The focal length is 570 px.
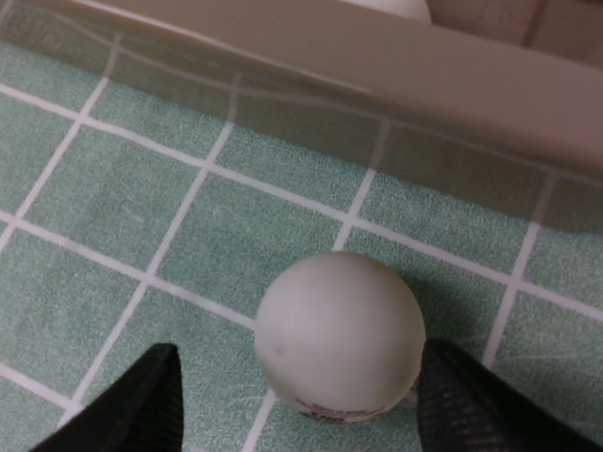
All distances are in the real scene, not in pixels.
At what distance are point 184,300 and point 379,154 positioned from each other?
6.8 cm

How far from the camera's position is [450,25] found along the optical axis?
18.9cm

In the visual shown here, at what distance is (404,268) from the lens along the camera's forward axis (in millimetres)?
161

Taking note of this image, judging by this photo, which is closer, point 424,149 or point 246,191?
point 424,149

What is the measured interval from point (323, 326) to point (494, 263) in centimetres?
6.3

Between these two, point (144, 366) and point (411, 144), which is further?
point (411, 144)

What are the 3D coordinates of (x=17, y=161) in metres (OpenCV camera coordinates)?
(-0.092, -0.021, 0.182)

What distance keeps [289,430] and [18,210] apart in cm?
10.6

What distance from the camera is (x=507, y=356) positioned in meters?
0.15

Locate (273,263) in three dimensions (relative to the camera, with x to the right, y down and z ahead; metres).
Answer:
(-0.008, 0.011, 0.164)

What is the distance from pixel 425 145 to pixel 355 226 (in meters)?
0.04

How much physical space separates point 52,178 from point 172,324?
0.06 m

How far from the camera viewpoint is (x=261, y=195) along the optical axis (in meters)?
0.17

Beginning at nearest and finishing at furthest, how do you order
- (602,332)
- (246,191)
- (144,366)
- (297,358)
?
(144,366) → (297,358) → (602,332) → (246,191)

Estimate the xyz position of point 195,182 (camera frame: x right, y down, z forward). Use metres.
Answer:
(-0.033, -0.014, 0.175)

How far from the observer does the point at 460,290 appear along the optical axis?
158 millimetres

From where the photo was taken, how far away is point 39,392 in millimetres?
153

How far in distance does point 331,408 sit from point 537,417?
4.9cm

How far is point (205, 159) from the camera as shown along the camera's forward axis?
0.584ft

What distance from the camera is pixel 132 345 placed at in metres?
0.16

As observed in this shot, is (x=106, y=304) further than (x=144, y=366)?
Yes

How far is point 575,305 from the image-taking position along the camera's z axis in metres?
0.15

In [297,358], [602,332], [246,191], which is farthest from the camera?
[246,191]
